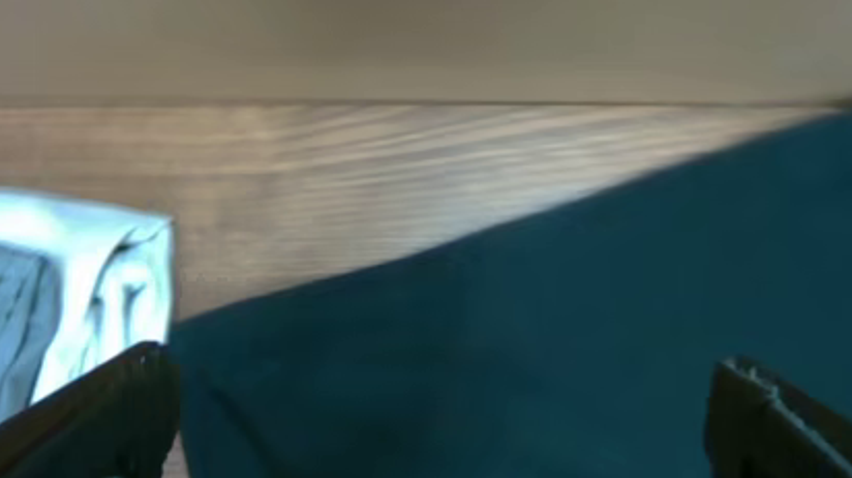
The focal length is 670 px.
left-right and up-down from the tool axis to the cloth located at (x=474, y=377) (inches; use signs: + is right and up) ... 0.6, -8.0
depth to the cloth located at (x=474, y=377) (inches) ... 14.4
